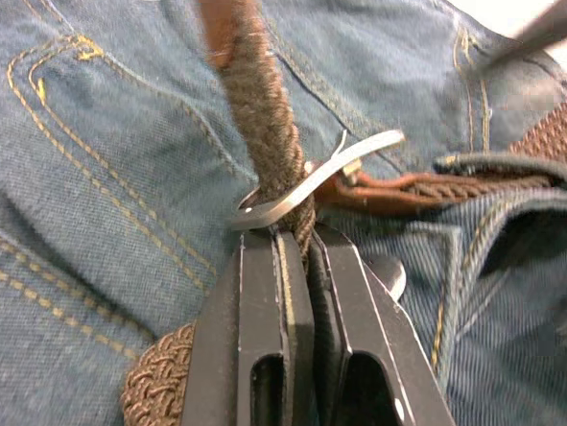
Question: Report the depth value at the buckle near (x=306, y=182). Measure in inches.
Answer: About 3.2 inches.

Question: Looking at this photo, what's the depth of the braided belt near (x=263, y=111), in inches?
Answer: It's roughly 3.1 inches from the lens.

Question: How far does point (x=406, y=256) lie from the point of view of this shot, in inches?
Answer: 3.8 inches or so.

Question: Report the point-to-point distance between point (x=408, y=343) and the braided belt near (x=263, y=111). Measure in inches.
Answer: I get 2.0 inches.

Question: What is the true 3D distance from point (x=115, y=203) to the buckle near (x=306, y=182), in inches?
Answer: It's about 2.0 inches.

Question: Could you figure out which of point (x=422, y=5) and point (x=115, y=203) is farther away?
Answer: My answer is point (x=422, y=5).

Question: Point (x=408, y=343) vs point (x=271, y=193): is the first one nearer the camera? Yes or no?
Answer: Yes.

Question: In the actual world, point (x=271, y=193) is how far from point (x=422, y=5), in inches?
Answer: roughly 8.8 inches

